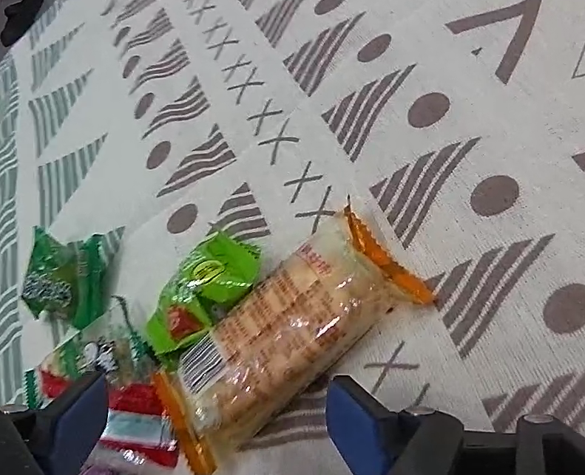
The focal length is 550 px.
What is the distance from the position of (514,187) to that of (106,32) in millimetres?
336

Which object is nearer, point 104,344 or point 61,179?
point 104,344

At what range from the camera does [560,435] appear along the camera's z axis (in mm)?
82

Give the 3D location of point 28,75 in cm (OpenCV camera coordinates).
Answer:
(-24.0, -15.3, 45.4)

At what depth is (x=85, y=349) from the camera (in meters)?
0.237

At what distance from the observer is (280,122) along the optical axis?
0.252m

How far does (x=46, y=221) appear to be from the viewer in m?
0.333

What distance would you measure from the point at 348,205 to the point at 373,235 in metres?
0.018

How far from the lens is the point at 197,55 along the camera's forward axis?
30.9 cm

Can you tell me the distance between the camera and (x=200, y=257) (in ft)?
0.712

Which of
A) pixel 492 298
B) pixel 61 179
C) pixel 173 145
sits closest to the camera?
pixel 492 298

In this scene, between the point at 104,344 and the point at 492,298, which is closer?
the point at 492,298

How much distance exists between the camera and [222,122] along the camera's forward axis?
27.4 centimetres

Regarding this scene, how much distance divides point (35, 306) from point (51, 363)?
41 mm

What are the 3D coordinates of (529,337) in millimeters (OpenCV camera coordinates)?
(73, 30, 155)

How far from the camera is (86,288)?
0.268m

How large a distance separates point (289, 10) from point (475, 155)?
5.58 inches
